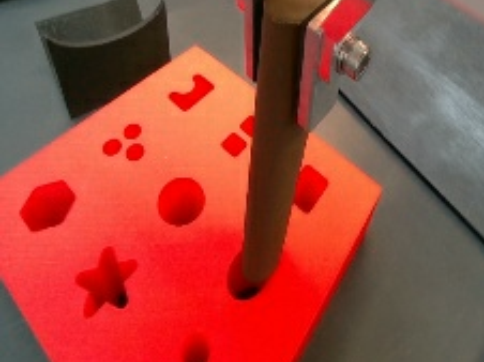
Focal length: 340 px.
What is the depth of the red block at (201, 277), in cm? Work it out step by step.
True size ≈ 22.8 cm
Opposite edges: (40, 154), (298, 352)
Apparent size = sqrt((298 - 40)^2 + (352 - 154)^2) = 325 px
Distance from the camera = focal length * true size / apparent size = 340 * 22.8 / 325 = 23.9 cm
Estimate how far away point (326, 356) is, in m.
0.253
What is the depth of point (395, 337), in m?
0.266
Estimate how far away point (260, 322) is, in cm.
21.3
